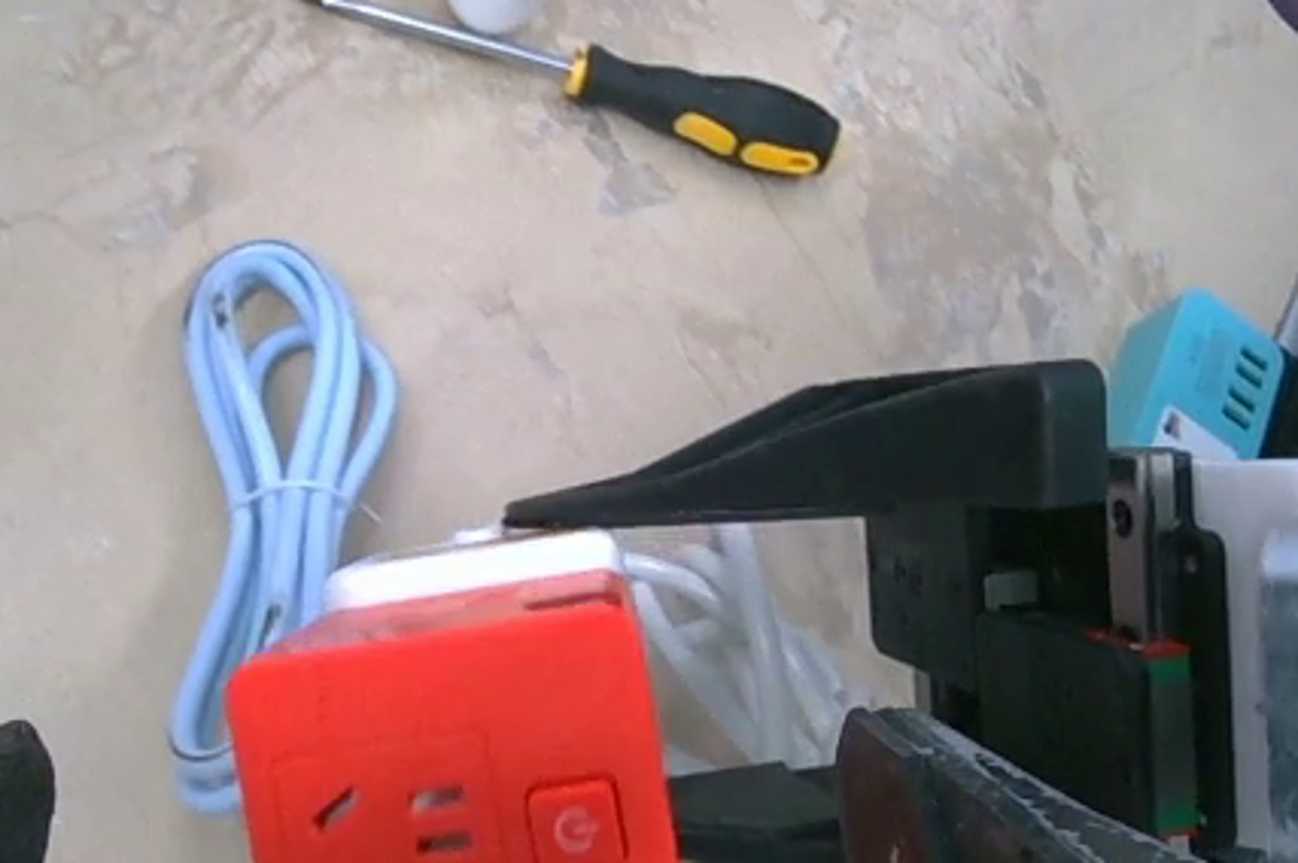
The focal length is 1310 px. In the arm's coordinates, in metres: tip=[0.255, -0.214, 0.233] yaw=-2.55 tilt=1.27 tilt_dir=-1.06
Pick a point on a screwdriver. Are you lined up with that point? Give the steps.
Screwdriver: at (743, 120)
Spot straight below the gripper: (407, 791)
Gap right in the picture ≈ 0.140 m
Gap up in the picture ≈ 0.282 m
Picture right, in the arm's axes = (cos(yaw), sin(yaw)) = (cos(-2.55), sin(-2.55)) = (-0.830, -0.558)
Picture up, in the arm's axes = (-sin(yaw), cos(yaw)) = (0.558, -0.830)
Move = gap right × picture right + gap up × picture up = 0.140 × (-0.830, -0.558) + 0.282 × (0.558, -0.830) = (0.041, -0.312) m
Goal = tip + move = (0.255, -0.214) + (0.041, -0.312) = (0.296, -0.526) m
Length of the move = √(0.041² + (-0.312)²) = 0.315 m
Lined up (within 0.02 m)? 0.315 ≥ 0.02, so no
